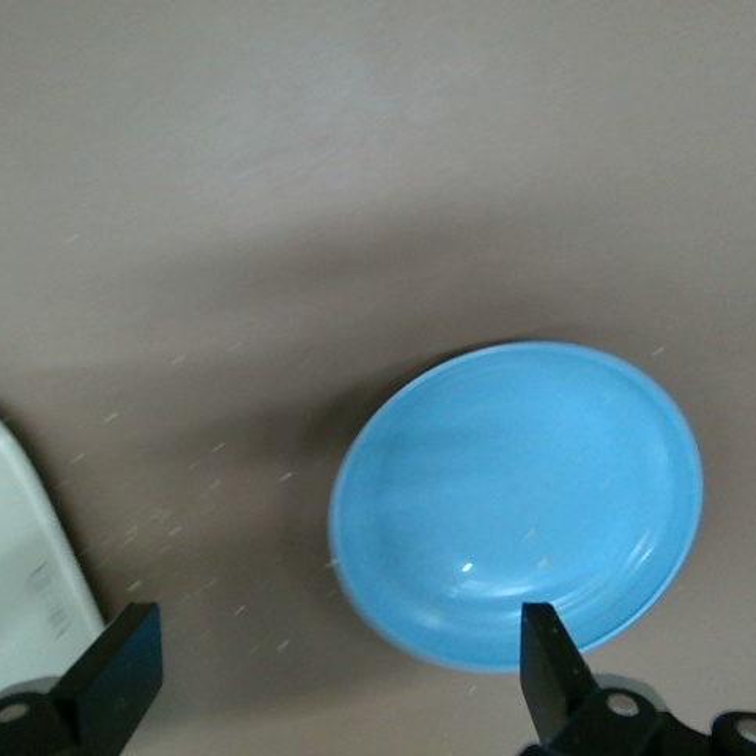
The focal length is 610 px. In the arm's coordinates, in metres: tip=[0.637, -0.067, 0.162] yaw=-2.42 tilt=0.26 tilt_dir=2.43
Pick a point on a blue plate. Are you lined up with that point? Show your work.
Blue plate: pixel (531, 471)
Where the gripper would land: (349, 392)
Offset right in the image ≈ 0.099 m
Offset up in the image ≈ -0.049 m
Image right, in the arm's axes = (cos(yaw), sin(yaw)) = (cos(-2.42), sin(-2.42)) = (-0.751, -0.661)
Image up, in the arm's axes = (-sin(yaw), cos(yaw)) = (0.661, -0.751)
Move = offset right · image right + offset up · image up = 0.099 · (-0.751, -0.661) + (-0.049) · (0.661, -0.751) = (-0.107, -0.029) m
New position = tip + move = (0.637, -0.067) + (-0.107, -0.029) = (0.530, -0.096) m
Distance to move = √((-0.107)² + (-0.029)²) = 0.111 m
Lined up (within 0.02 m)? 0.111 ≥ 0.02, so no
